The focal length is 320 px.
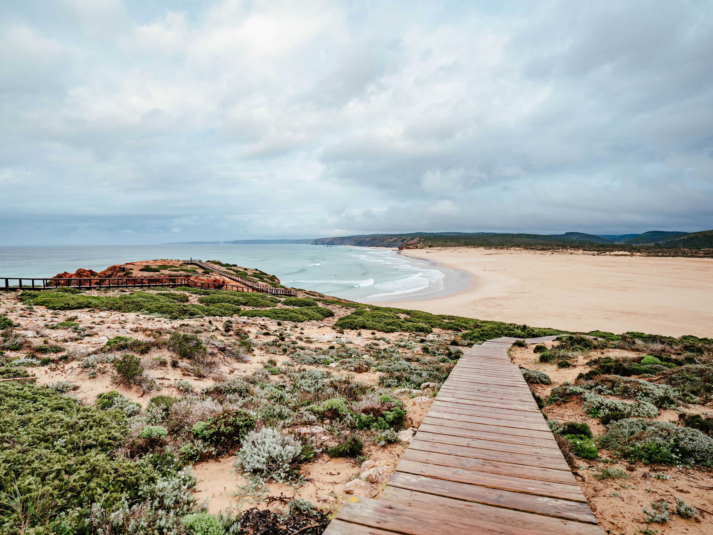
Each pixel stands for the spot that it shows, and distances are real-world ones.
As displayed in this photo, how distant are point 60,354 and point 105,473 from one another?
6041 mm

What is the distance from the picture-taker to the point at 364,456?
4846 mm

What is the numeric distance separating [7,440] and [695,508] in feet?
27.3

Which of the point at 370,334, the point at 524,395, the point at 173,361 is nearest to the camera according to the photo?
the point at 524,395

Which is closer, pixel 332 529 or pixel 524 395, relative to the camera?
pixel 332 529

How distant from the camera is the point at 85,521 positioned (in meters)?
2.97

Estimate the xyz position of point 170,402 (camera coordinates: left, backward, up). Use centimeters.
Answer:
(339, -572, -246)

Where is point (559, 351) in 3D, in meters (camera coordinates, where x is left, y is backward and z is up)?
(-7.47, -12.02, -3.12)

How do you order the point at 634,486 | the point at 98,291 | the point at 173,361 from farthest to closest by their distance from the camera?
1. the point at 98,291
2. the point at 173,361
3. the point at 634,486

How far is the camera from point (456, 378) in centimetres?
759

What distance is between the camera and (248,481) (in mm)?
4143

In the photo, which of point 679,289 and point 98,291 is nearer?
point 98,291

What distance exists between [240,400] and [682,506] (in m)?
6.58

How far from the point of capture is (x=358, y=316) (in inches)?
804

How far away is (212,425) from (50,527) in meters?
2.23

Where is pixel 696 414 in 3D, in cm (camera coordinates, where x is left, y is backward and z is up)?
(-611, -591, -266)

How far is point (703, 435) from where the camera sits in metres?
5.26

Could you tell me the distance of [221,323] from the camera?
1486 centimetres

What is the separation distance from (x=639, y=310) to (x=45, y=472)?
35057 millimetres

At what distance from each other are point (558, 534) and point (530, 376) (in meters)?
6.97

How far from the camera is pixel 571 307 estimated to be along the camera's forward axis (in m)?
28.0

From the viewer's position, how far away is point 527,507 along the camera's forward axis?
3256 millimetres

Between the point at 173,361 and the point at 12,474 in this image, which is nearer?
the point at 12,474
